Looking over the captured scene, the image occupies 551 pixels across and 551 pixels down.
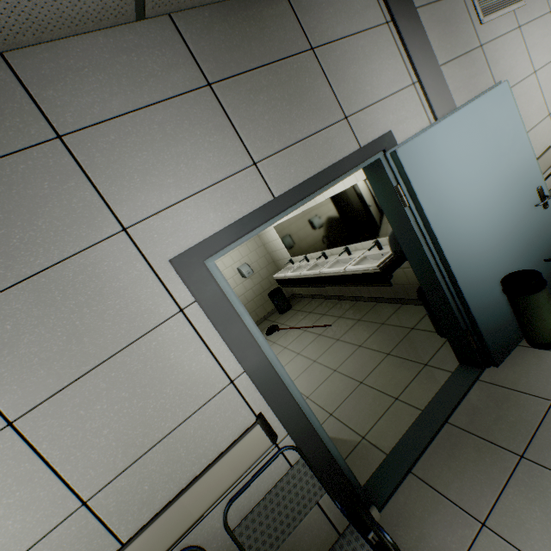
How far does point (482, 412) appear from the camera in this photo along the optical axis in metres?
2.13

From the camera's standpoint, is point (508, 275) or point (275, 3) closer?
point (275, 3)

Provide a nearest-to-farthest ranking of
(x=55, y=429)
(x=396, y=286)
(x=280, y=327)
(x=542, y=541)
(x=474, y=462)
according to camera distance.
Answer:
1. (x=55, y=429)
2. (x=542, y=541)
3. (x=474, y=462)
4. (x=396, y=286)
5. (x=280, y=327)

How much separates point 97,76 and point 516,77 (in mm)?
3831

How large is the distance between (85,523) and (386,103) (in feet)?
10.1

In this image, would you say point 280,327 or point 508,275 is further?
point 280,327

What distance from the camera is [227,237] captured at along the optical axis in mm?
1540

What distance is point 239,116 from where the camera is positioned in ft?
5.32

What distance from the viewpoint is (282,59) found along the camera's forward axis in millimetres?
1753

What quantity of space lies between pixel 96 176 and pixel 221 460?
5.14 feet

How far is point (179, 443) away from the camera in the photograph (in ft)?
4.65

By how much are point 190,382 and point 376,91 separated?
93.1 inches

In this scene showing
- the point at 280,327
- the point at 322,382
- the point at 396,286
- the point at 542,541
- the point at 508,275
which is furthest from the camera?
the point at 280,327

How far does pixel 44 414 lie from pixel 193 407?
0.63 metres

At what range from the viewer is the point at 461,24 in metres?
2.52

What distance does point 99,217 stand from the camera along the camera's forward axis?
51.8 inches

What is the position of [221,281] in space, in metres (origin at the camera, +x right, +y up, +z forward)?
(-0.30, -0.04, 1.54)

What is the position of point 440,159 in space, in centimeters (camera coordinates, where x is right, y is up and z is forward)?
(127, 89, 212)

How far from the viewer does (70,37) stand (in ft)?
4.26

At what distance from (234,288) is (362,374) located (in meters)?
4.08

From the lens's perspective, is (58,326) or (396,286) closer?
(58,326)

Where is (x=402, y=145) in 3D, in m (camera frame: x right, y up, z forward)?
(0.94, 0.96, 2.03)

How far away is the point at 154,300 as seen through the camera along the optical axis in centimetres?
140
